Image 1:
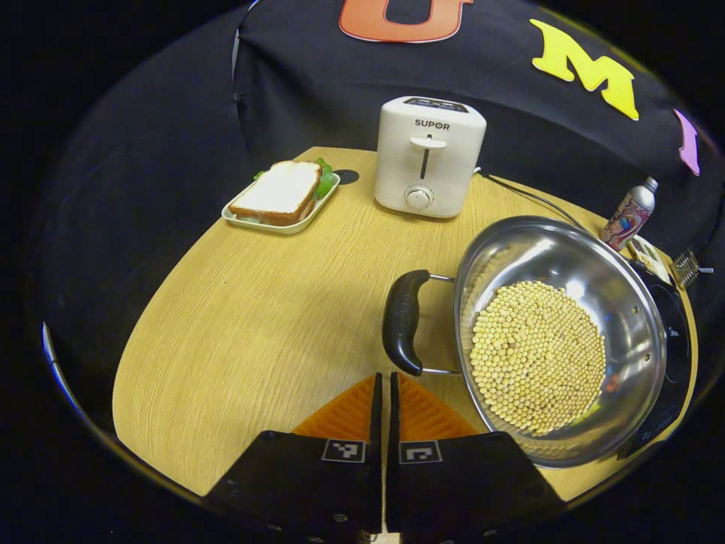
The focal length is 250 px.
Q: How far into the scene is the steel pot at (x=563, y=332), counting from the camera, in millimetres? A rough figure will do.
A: 182 mm.
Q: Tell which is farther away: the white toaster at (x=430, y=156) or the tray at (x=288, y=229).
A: The tray.
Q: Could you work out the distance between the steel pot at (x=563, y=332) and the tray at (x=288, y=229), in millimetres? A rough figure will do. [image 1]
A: 337 mm.
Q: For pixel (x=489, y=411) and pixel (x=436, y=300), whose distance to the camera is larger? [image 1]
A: Pixel (x=436, y=300).
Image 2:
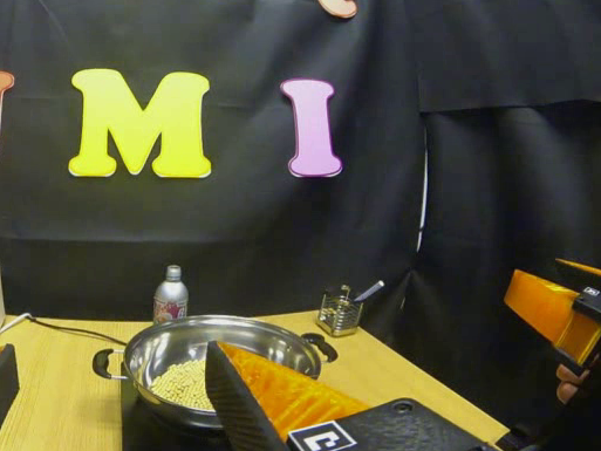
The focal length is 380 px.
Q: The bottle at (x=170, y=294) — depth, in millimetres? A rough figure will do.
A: 622 mm.
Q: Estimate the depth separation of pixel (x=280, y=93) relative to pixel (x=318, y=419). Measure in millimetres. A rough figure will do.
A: 838 mm.
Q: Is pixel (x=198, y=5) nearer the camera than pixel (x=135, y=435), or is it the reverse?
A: Pixel (x=135, y=435).
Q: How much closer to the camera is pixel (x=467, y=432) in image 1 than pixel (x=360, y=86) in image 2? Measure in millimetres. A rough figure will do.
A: 961 mm.
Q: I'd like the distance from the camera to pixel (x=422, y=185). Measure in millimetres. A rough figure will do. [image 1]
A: 260 mm.
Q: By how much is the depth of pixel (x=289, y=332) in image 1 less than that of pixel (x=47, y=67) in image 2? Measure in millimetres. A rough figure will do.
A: 422 mm.
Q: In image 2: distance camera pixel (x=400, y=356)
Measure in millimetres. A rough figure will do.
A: 705 mm.
